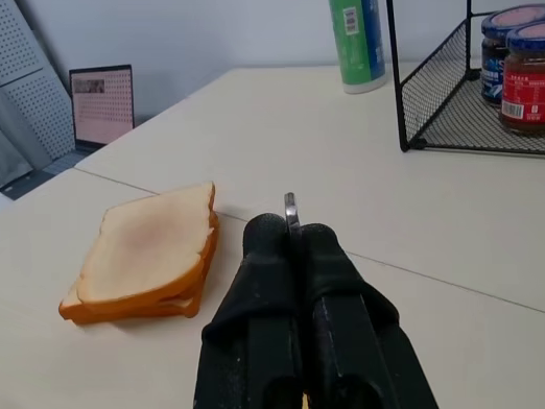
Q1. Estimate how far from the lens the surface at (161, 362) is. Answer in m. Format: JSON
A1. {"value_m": 0.262}

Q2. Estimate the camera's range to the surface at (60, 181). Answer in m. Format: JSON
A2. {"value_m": 0.599}

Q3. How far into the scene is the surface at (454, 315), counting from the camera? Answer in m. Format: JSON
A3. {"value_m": 0.241}

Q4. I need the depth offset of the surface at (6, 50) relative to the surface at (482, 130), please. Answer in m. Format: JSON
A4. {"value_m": 0.843}

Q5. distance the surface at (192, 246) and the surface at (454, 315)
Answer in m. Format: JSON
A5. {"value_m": 0.178}

